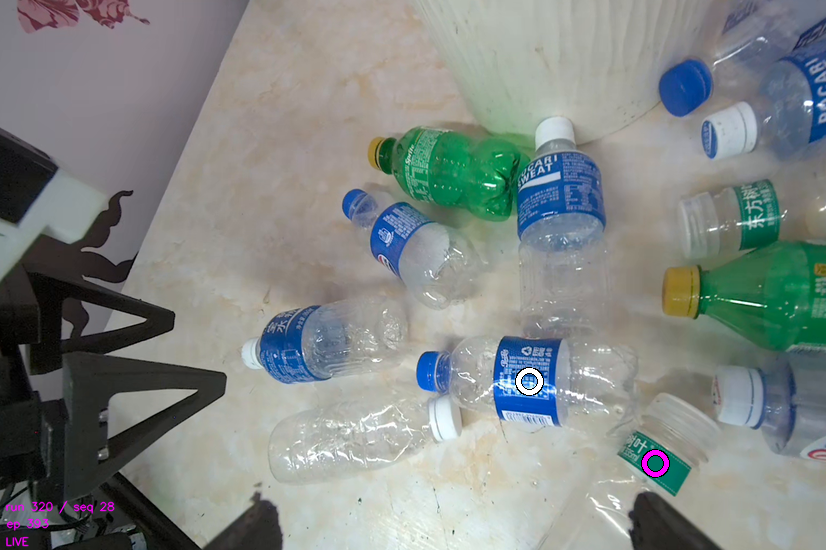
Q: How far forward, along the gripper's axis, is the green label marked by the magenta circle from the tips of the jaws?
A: 8.8 centimeters more.
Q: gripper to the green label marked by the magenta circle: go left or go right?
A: I'm going with right.
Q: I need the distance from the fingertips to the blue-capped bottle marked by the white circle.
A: Around 14.7 centimeters to the blue-capped bottle marked by the white circle.
